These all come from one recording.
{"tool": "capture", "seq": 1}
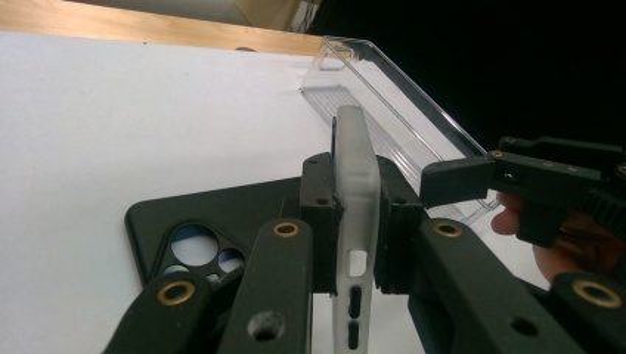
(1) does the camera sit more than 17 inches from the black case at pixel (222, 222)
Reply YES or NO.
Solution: NO
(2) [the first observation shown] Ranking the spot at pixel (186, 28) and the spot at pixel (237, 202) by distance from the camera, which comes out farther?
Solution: spot at pixel (186, 28)
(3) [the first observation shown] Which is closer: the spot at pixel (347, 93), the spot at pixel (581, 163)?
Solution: spot at pixel (581, 163)
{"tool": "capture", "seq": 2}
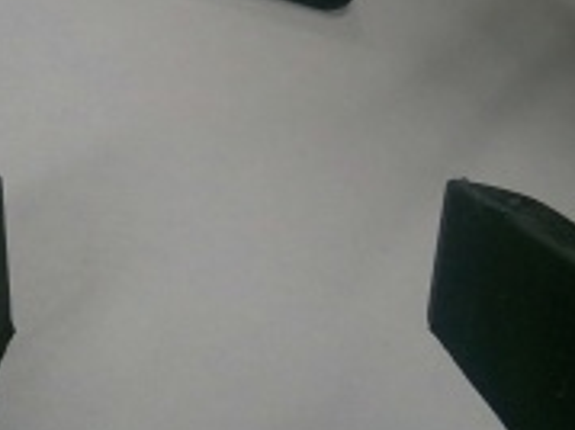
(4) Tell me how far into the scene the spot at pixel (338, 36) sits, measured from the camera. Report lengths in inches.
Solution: 10.0
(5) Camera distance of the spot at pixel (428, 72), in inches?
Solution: 10.9
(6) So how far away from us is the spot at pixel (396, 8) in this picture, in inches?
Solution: 11.1
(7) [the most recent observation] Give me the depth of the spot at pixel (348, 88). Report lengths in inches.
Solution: 9.7
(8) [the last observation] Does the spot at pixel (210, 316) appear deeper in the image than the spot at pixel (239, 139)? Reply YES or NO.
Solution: NO
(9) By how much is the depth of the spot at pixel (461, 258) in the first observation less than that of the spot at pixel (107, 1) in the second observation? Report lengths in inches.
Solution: 5.4
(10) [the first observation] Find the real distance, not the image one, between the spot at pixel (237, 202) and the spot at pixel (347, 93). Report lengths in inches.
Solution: 8.8
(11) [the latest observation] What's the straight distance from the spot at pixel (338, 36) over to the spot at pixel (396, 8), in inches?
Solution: 1.6
